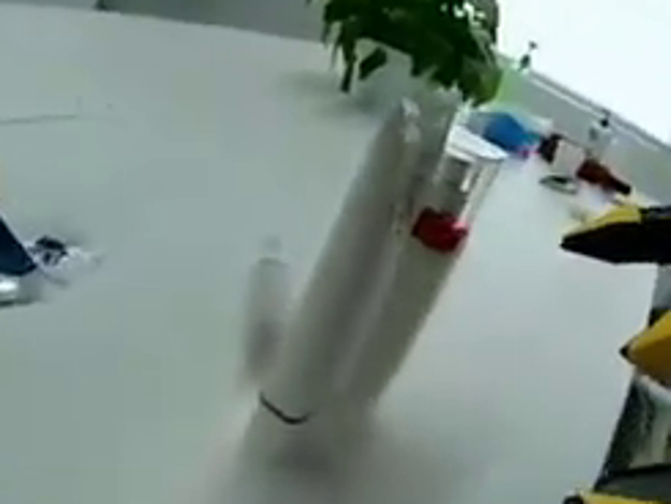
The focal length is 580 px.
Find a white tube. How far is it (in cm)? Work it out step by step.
Position in the image: (349, 278)
Endpoints: (322, 252), (384, 280)
Span in the image = sqrt((384 - 322)**2 + (280 - 252)**2) = 68 px
True span ~ 2.7 cm
Distance = focal length * true span / span in the image = 580 * 2.7 / 68 = 23.0 cm
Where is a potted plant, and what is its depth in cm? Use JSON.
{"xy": [423, 12], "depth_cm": 93.6}
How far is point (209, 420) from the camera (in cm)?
28.7
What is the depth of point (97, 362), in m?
0.30
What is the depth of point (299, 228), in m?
0.51
